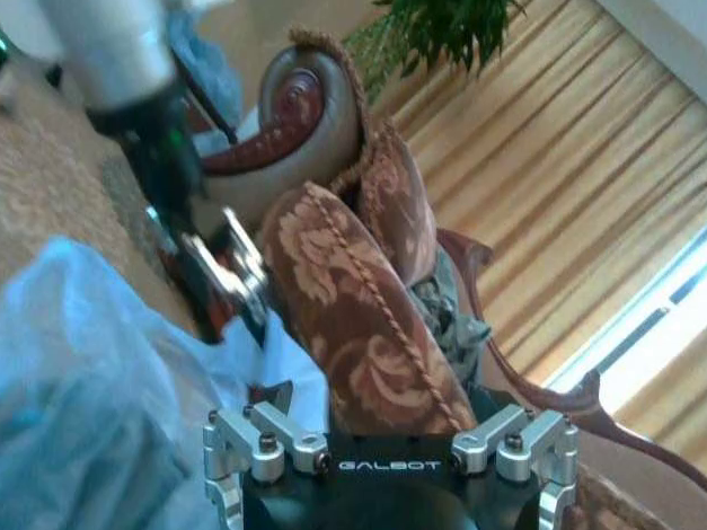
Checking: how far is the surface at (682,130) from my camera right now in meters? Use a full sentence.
From the viewpoint of this photo, the surface at (682,130) is 2.22 m away.
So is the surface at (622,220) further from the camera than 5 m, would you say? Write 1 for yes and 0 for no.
0
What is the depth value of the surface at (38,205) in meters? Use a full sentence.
From where the picture was taken, the surface at (38,205) is about 0.68 m away.
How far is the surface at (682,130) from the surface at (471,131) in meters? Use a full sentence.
As the crow flies, the surface at (682,130) to the surface at (471,131) is 1.24 m.
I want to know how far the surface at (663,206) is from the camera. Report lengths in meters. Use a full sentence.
The distance between the lens and the surface at (663,206) is 2.13 m.
